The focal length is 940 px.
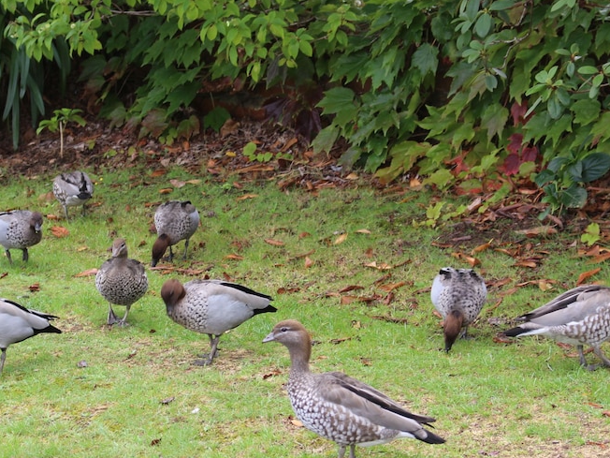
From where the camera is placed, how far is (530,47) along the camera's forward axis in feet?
31.0

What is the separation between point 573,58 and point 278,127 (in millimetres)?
5316

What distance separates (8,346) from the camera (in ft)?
22.8

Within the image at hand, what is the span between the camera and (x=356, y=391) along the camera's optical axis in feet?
16.5

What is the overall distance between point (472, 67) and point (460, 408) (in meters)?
4.99

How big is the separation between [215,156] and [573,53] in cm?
578

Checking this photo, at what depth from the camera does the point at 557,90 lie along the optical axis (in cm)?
738

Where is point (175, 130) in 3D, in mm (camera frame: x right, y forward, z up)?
(-1740, 12504, 1318)

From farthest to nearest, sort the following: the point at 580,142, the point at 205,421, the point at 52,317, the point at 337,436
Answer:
the point at 580,142 → the point at 52,317 → the point at 205,421 → the point at 337,436

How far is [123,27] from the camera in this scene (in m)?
12.9

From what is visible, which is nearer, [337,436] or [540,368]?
[337,436]

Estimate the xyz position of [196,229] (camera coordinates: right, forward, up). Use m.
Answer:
(-1.16, 10.02, -0.01)

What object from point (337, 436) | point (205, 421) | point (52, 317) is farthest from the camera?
point (52, 317)

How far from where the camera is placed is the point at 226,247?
978cm

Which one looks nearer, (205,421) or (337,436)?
(337,436)

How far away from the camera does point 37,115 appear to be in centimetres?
1332

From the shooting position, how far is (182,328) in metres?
7.81

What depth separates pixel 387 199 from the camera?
10.3 meters

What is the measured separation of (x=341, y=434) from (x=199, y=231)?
550 cm

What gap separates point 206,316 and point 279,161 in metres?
4.97

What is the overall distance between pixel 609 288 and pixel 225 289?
271cm

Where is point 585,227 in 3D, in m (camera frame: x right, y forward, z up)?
(2.67, 9.03, 0.02)

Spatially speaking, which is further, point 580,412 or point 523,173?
point 523,173
